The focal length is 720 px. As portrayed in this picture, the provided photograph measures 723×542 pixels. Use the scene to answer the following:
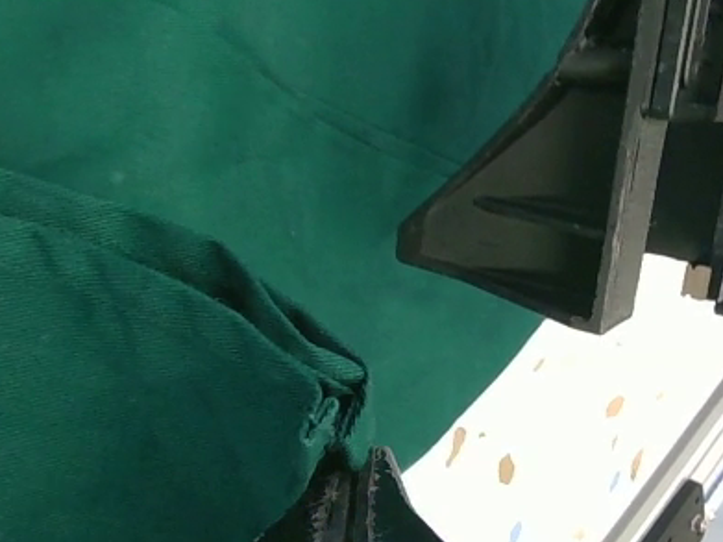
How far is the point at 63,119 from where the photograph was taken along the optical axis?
16.1 centimetres

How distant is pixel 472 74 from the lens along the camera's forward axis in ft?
0.836

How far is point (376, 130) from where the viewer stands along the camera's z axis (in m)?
0.228

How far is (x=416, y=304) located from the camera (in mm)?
252

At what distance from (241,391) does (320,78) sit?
0.096m

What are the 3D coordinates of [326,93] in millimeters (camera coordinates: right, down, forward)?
(-10, -51, 214)

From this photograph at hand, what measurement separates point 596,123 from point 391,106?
0.243 ft

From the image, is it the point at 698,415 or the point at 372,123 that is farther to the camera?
the point at 698,415

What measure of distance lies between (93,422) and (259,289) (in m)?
0.049

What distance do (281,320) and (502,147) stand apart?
0.076m

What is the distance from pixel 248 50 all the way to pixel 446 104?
8.0 cm

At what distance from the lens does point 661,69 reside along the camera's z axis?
0.155m

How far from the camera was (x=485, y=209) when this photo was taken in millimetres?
202

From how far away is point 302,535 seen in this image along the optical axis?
9.3 centimetres

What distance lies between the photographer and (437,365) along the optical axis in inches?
10.26

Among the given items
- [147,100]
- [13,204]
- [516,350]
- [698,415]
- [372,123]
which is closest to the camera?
[13,204]

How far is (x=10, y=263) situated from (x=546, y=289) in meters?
0.128

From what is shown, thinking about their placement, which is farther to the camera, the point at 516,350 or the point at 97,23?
the point at 516,350

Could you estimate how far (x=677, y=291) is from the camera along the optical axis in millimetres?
414

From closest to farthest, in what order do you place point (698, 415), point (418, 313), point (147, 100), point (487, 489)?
1. point (147, 100)
2. point (418, 313)
3. point (487, 489)
4. point (698, 415)

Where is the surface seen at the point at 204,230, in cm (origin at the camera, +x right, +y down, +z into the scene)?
(-4.0, -1.0, 19.0)

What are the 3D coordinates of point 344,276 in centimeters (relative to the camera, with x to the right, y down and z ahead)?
(-0.5, 0.2, 22.8)

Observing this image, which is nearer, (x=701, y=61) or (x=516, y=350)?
(x=701, y=61)
